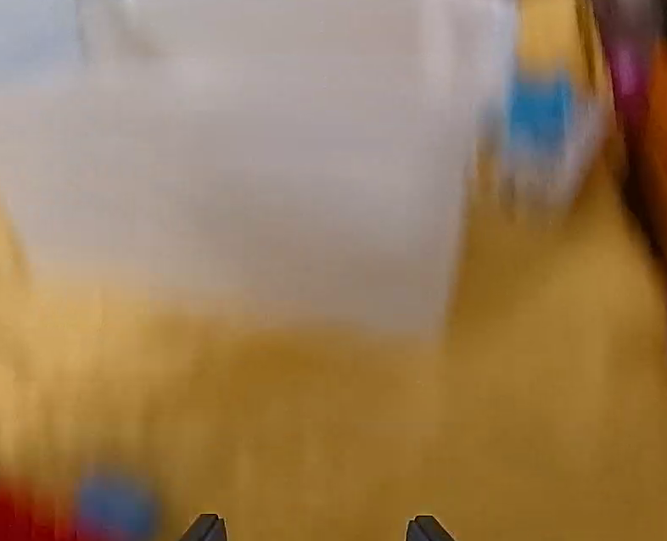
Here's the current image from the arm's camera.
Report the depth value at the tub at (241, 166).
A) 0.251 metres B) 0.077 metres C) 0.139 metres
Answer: A
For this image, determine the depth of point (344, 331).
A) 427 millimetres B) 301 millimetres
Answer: B
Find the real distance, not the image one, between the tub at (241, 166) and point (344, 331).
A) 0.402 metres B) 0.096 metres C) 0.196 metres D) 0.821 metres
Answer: B
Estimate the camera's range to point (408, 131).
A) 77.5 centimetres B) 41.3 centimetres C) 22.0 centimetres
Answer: C
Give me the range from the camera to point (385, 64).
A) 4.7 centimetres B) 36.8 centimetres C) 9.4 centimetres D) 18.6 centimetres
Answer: B
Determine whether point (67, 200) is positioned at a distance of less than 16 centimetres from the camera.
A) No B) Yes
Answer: A
